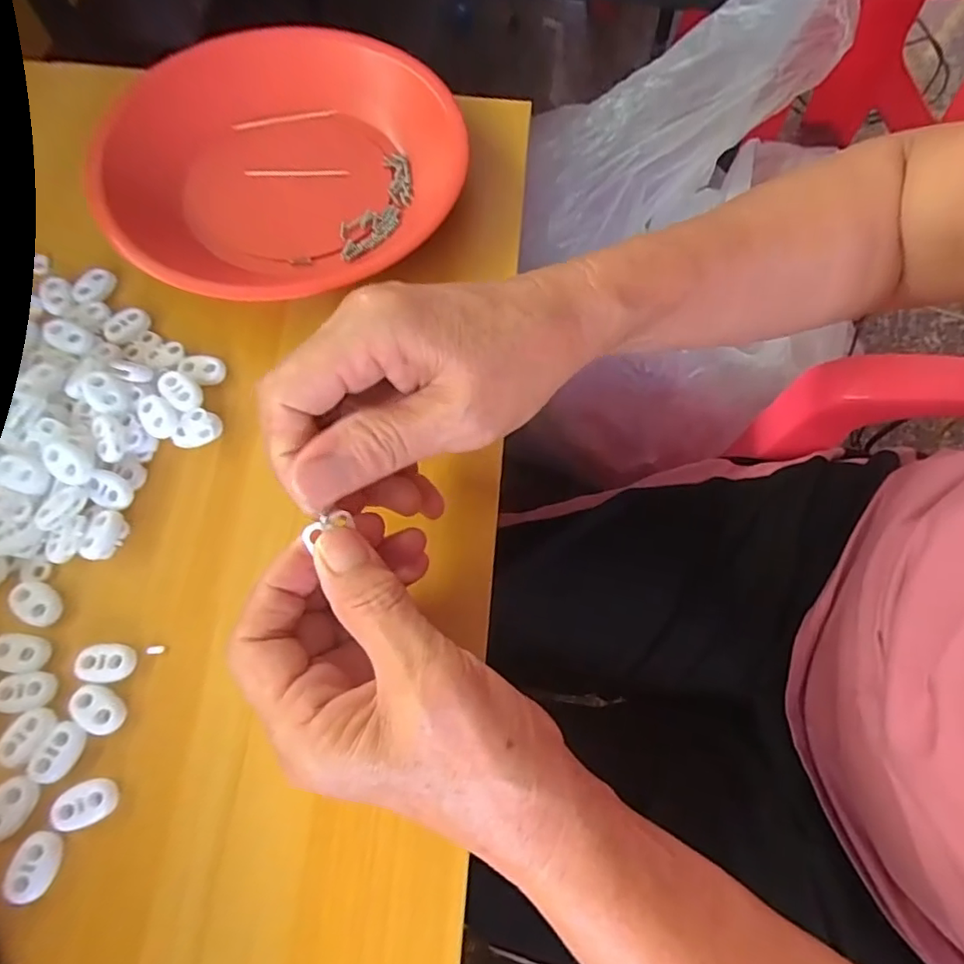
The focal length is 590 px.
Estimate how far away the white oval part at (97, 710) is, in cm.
23.5
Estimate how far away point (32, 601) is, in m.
0.25
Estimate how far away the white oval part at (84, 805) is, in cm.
22.4
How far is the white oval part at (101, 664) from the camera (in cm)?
24.3
